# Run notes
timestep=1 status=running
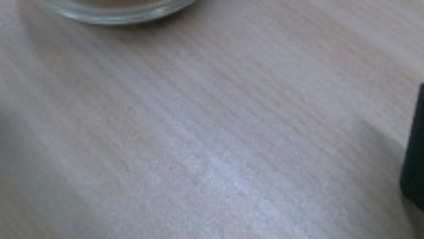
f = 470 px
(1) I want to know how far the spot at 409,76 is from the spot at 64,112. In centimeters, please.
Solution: approximately 7.3 centimeters
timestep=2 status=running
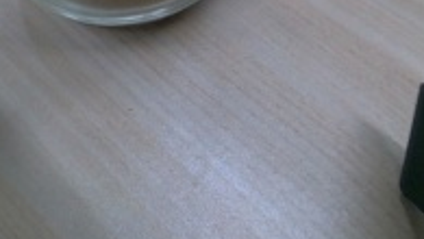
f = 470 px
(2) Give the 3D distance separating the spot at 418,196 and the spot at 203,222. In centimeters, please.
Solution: approximately 3.7 centimeters
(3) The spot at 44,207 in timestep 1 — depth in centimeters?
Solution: approximately 8.5 centimeters
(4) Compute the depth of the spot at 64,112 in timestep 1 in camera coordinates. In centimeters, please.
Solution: approximately 9.2 centimeters
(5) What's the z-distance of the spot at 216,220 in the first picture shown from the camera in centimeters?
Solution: approximately 9.0 centimeters
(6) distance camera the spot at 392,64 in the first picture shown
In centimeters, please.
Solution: approximately 10.9 centimeters
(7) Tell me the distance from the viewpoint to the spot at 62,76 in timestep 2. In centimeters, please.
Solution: approximately 9.5 centimeters
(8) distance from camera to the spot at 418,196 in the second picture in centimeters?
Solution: approximately 9.0 centimeters
